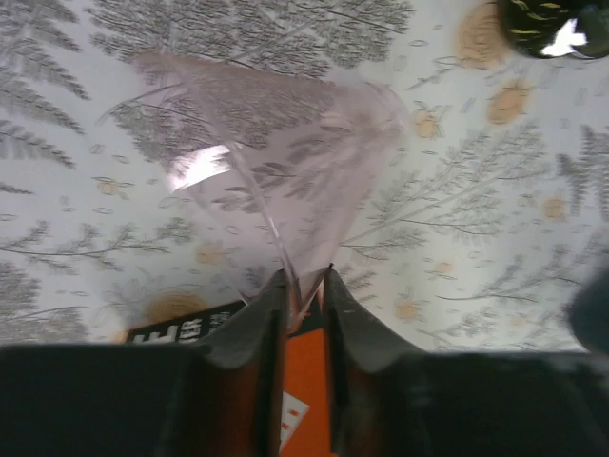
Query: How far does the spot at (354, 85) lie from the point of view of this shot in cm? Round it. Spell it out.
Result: nineteen centimetres
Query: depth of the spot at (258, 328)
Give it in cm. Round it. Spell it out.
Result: nine centimetres
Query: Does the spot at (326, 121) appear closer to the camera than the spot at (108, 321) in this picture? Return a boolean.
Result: true
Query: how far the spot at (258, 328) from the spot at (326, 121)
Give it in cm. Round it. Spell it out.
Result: fourteen centimetres
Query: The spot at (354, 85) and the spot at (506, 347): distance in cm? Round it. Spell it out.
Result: seventeen centimetres
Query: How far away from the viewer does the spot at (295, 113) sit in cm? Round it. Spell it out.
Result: nineteen centimetres
